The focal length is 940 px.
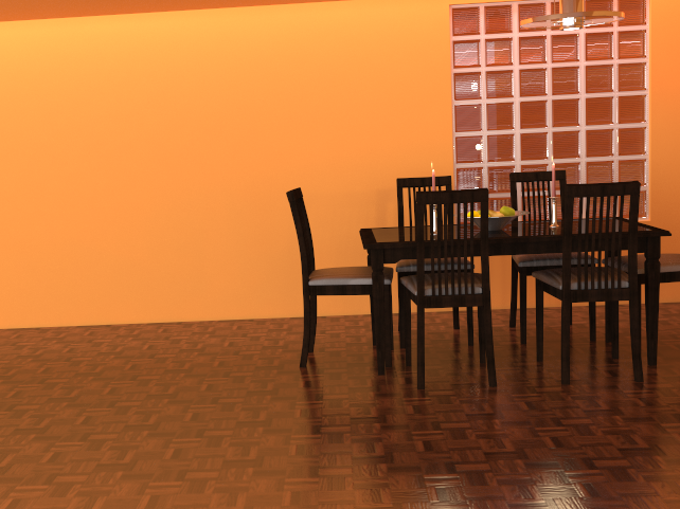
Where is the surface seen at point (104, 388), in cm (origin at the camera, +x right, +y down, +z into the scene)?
(-102, 58, 400)

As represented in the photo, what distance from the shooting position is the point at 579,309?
5350 millimetres

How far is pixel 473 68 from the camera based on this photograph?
529 cm

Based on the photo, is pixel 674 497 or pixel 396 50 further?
pixel 396 50

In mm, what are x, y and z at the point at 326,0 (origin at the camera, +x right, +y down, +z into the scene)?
(-69, -1287, 4778)

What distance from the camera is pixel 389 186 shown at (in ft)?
17.6

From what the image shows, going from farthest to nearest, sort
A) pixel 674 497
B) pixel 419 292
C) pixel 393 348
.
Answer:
pixel 393 348 → pixel 419 292 → pixel 674 497

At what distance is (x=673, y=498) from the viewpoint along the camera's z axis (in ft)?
8.63

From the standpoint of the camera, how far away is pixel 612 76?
17.4ft

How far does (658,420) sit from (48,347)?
3.07 m

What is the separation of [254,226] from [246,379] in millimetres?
1489

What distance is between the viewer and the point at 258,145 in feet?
17.5

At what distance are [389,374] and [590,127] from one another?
2122 millimetres

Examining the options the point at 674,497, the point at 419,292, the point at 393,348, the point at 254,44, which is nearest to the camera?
the point at 674,497

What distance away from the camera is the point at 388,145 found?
533cm

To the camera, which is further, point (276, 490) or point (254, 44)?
point (254, 44)

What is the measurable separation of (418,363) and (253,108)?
82.9 inches

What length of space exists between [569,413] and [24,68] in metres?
3.59

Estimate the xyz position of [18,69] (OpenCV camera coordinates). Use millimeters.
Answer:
(-1833, -1058, 5263)

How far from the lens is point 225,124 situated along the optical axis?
5.31 metres

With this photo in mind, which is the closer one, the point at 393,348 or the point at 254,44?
the point at 393,348

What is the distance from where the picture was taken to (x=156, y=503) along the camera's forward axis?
2.70 m

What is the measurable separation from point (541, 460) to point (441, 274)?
3.39 ft
